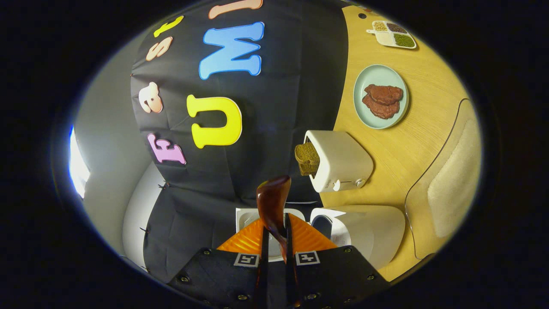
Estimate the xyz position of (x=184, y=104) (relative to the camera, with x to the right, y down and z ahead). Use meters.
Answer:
(-0.515, -0.335, 0.602)

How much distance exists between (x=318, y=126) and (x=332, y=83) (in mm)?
264

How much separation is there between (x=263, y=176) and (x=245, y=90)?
58.5 centimetres

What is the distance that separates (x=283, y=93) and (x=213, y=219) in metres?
1.06

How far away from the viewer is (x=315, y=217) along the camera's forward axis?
371 mm

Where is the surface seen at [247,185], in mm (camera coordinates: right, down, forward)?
(-196, 231, 941)

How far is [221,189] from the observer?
3.293 feet

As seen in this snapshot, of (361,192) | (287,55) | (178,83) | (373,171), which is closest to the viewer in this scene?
(373,171)

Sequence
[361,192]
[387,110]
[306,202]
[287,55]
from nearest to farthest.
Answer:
[387,110] → [361,192] → [287,55] → [306,202]

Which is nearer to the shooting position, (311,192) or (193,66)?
(193,66)

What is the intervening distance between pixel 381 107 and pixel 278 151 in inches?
23.16

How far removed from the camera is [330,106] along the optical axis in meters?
0.59

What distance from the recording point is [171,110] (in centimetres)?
62.3

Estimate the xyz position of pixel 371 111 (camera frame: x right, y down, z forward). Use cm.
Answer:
(26.9, -14.2, 29.8)

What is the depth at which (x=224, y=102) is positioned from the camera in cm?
60.5

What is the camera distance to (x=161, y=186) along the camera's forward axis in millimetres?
1075

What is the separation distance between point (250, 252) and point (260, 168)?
779 mm

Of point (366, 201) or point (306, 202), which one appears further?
point (306, 202)

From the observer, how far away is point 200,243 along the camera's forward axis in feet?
2.28

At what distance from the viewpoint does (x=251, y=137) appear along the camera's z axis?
72.2 cm

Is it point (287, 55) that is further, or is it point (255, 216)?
point (287, 55)

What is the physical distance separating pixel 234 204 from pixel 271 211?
3.460 feet

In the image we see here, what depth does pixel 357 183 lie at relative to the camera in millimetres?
334
